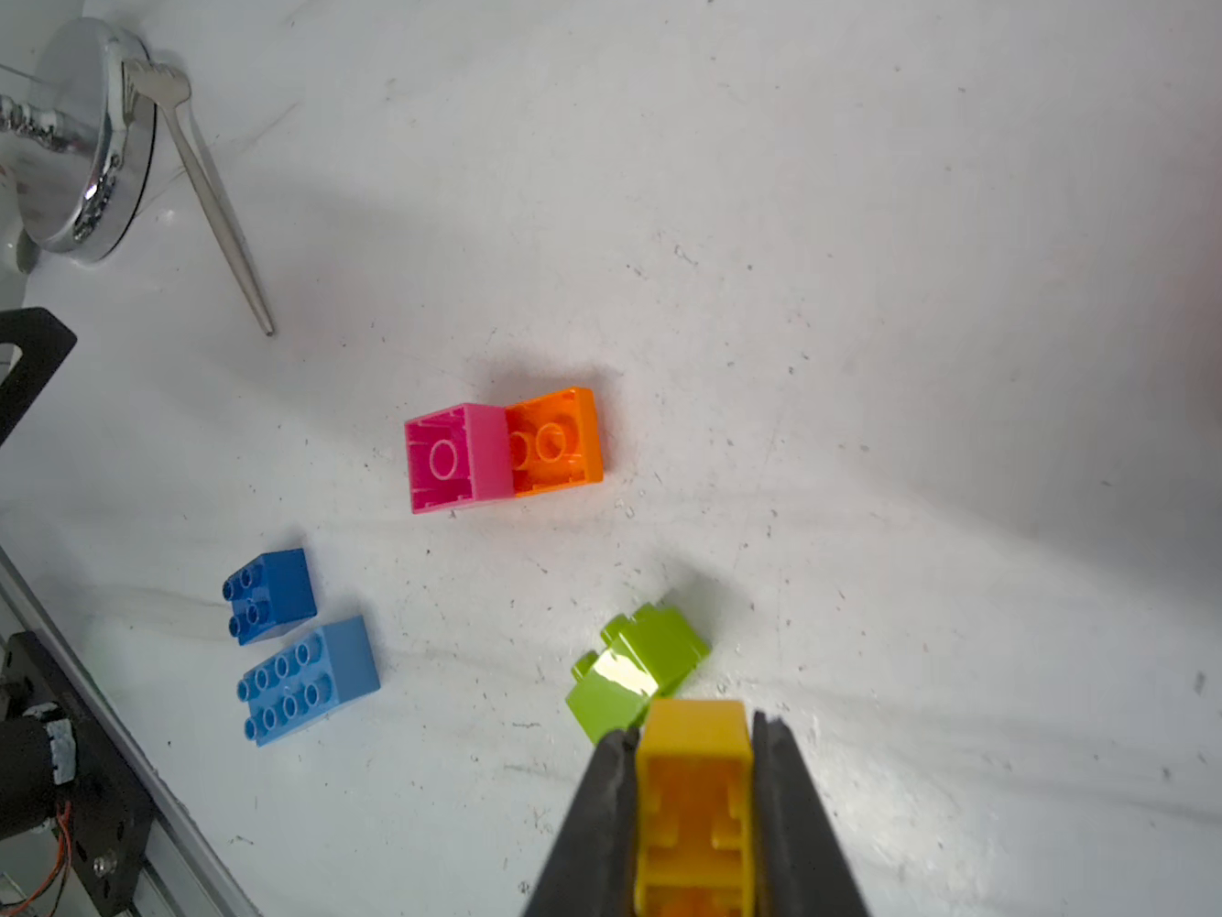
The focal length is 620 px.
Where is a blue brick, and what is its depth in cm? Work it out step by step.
Location: (291, 690)
Opposite edges: (288, 646), (324, 715)
Size in the image = √((324 − 288)² + (715 − 646)²) = 78 px
True size ≈ 3.1 cm
Depth = focal length × true size ÷ size in the image = 620 × 3.1 ÷ 78 = 24.6 cm
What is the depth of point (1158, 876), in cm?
14.5
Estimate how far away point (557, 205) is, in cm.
23.9
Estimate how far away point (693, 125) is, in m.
0.214
